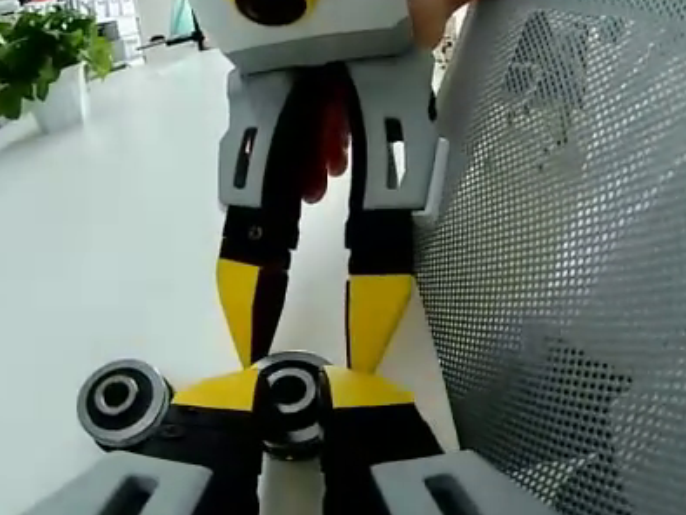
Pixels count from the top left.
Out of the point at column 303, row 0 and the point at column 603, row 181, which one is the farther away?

The point at column 603, row 181.

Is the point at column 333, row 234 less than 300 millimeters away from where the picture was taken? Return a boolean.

True

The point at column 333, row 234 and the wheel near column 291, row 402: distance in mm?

133 millimeters.

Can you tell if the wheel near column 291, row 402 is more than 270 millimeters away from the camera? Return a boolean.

False

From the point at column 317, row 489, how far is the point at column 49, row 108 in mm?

829 millimeters.

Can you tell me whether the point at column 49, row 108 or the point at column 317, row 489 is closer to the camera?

The point at column 317, row 489.

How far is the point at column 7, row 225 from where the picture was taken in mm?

269 millimeters.

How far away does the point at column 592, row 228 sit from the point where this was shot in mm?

124 millimeters.

